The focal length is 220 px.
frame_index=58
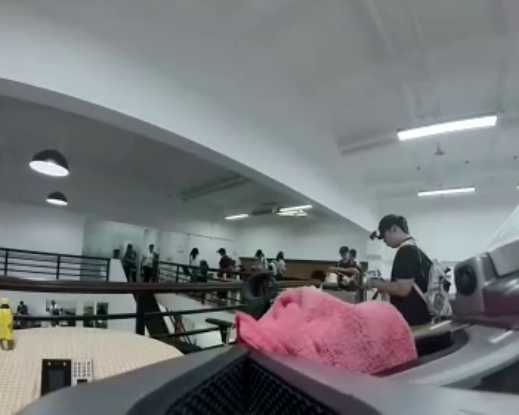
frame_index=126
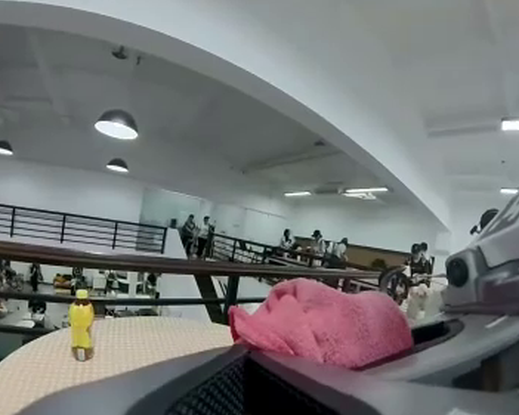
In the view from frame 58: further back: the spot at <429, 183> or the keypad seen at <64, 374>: spot at <429, 183>
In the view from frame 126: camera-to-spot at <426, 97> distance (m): 3.26
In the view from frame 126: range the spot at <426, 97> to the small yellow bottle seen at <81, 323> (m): 4.96
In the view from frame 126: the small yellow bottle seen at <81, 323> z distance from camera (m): 0.49
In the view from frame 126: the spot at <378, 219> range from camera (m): 7.15
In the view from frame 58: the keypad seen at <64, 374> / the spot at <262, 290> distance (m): 1.12
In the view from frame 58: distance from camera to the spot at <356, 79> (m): 3.23
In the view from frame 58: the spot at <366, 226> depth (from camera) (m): 5.82
